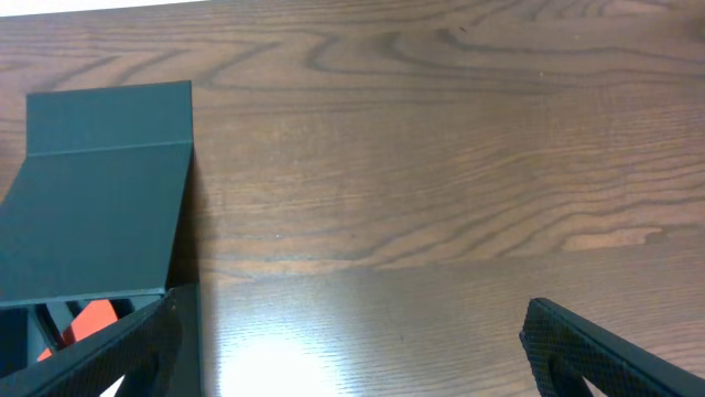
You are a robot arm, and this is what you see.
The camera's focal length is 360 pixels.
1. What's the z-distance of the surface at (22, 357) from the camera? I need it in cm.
about 39.6 cm
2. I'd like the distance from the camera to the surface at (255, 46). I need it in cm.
about 44.4 cm
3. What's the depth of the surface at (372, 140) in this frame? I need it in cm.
about 43.2 cm
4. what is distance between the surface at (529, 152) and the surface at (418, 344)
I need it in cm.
about 26.3 cm
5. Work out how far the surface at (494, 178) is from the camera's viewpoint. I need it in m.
about 0.427 m
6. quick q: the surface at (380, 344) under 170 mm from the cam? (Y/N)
N
